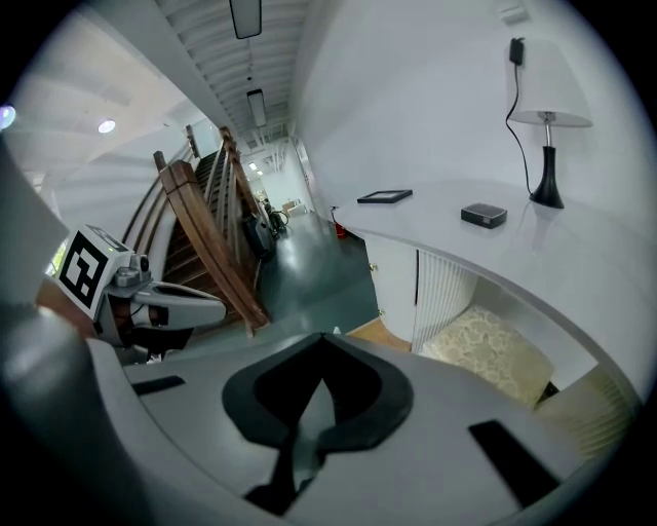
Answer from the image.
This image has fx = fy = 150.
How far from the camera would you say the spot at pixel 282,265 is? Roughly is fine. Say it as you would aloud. two hundred fifteen centimetres
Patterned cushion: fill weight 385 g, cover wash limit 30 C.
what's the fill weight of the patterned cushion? 385 g
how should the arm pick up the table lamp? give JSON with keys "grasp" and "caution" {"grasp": "hold it by the dark base and keep it upright", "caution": "don't squeeze the shade or snag the nearby cable"}
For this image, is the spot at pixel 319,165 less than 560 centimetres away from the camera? yes
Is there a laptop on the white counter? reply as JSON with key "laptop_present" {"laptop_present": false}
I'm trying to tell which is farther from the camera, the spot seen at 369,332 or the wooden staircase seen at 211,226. the wooden staircase
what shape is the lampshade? tapered, like a cone with the top cut off
